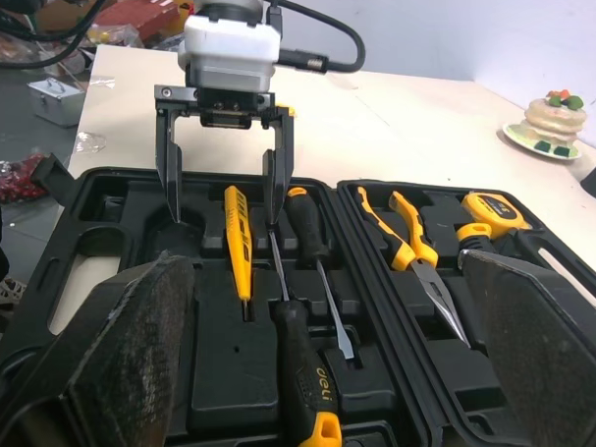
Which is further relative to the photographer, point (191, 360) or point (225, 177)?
point (225, 177)

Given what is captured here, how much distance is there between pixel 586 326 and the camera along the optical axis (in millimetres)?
61

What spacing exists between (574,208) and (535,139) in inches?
6.93

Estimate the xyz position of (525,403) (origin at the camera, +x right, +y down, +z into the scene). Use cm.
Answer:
(4.3, 3.4, 7.2)

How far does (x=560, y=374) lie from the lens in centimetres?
6.3

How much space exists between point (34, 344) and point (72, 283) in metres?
0.07

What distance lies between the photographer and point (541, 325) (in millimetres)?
68

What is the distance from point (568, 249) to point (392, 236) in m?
0.17

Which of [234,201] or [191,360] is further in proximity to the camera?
[234,201]

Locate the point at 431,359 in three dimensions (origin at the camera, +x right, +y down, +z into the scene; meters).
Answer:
(0.070, 0.071, 0.201)

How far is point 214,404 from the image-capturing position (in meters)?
0.17

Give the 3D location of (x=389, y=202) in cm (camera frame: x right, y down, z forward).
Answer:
(8.2, -1.9, 34.9)

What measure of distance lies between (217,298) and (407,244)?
0.15 meters

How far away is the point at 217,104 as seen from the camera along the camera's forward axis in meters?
0.25

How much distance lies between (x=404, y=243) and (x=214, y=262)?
0.439 feet

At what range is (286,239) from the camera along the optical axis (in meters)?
0.27

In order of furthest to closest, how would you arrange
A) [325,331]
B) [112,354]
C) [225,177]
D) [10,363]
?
[225,177] → [325,331] → [10,363] → [112,354]

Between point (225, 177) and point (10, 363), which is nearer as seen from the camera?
point (10, 363)

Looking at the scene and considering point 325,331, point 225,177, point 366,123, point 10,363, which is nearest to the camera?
point 10,363

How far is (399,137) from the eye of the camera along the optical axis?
1.782ft

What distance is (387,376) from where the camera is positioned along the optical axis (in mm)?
198

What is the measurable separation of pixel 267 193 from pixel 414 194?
146 mm

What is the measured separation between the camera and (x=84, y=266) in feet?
0.81
